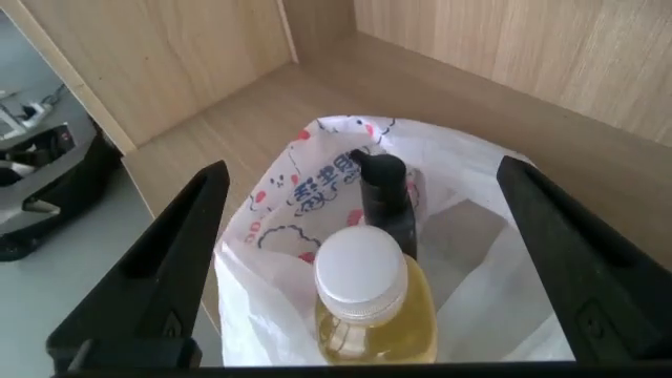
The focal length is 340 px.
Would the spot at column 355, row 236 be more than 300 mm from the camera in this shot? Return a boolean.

False

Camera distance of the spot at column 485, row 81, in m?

The camera is separated from the spot at column 485, row 81 by 0.498 m.

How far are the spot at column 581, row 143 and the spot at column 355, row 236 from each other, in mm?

Taking depth into account, the spot at column 581, row 143 and the spot at column 355, row 236 are 384 mm apart.

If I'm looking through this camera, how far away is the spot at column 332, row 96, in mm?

The spot at column 332, row 96 lies at roughly 527 mm from the camera.

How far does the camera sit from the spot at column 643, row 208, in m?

The spot at column 643, row 208 sits 0.330 m from the camera.

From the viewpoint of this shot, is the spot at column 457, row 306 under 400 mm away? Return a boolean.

True

